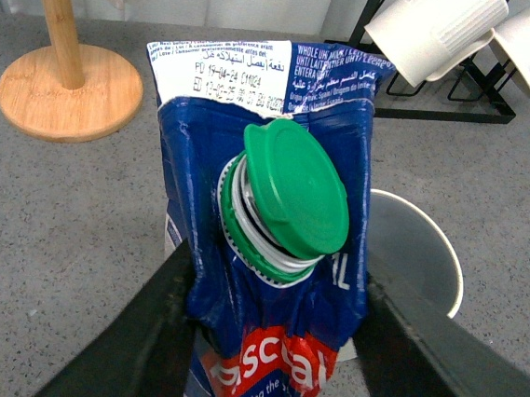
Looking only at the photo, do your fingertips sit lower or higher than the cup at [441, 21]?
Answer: lower
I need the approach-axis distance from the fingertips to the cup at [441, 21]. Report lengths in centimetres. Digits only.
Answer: 27.4
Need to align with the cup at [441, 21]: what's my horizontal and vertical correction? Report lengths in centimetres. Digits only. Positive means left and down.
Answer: -17.7, -2.4
